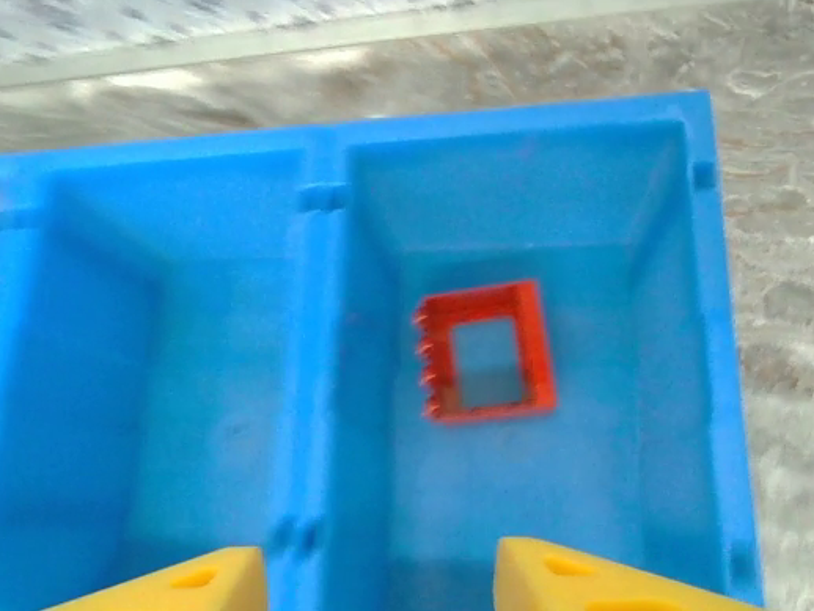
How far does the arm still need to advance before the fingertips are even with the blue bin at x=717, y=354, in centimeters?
Looks like 11.4 centimeters.
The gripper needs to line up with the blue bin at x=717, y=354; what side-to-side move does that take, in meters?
0.116 meters to the right to line up with the blue bin at x=717, y=354.
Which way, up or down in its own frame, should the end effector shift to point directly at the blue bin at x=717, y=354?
For pointing at the blue bin at x=717, y=354, the required vertical shift in the gripper frame is down.
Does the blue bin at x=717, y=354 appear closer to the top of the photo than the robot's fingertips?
Yes.
